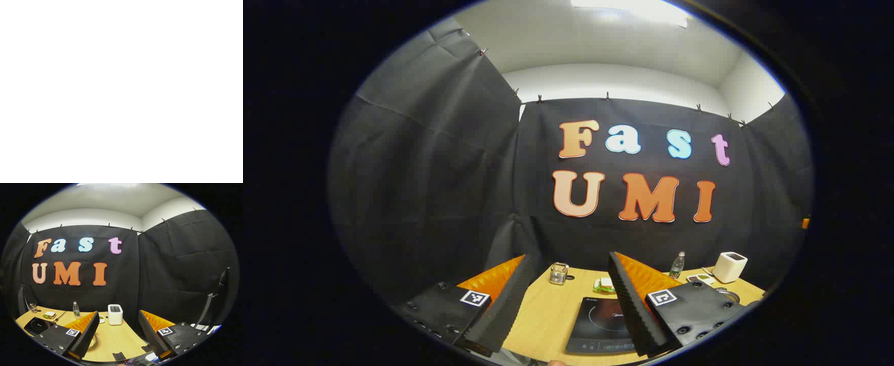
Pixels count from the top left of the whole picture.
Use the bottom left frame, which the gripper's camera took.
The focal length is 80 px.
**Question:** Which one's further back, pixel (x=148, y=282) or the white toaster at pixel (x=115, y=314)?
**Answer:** Comparing pixel (x=148, y=282) with the white toaster at pixel (x=115, y=314), the object at greater depth is pixel (x=148, y=282).

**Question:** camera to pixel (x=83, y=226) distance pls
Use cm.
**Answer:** From the lens, pixel (x=83, y=226) is about 92.9 cm away.

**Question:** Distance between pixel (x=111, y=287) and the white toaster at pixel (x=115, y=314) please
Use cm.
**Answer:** Pixel (x=111, y=287) and the white toaster at pixel (x=115, y=314) sit about 47.0 cm from each other.

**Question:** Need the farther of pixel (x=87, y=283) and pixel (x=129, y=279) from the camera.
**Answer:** Comparing pixel (x=129, y=279) and pixel (x=87, y=283), the more distant object is pixel (x=129, y=279).

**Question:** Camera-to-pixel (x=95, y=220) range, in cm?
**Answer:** Seen from the camera, pixel (x=95, y=220) lies at a depth of 106.4 cm.

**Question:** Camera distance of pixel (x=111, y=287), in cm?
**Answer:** The camera's distance to pixel (x=111, y=287) comes out to 102.1 cm.

